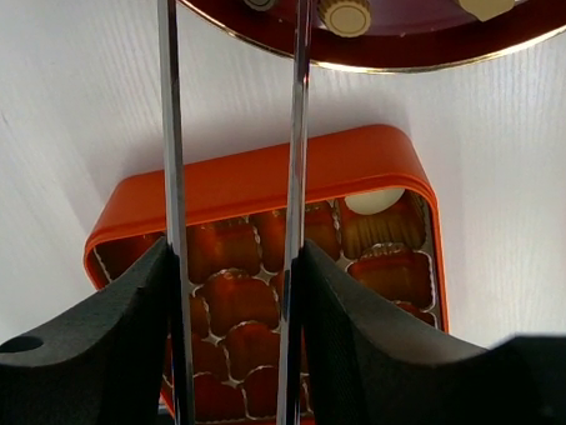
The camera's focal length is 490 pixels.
Order the surface at <300, 266> and the orange box near <259, 158> by distance to the camera: which is closest?
The surface at <300, 266>.
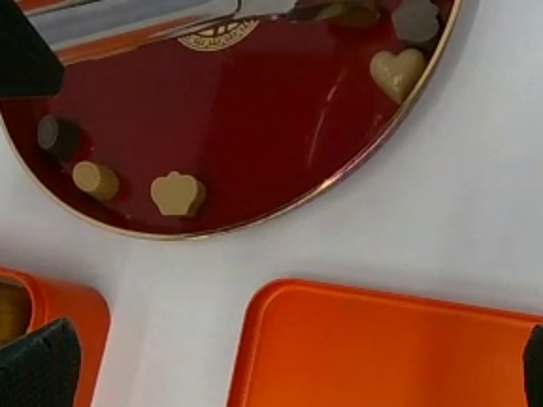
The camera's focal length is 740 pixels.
Order the surface at <521, 204> and the surface at <181, 340> by distance to the camera: which is closest?
The surface at <521, 204>.
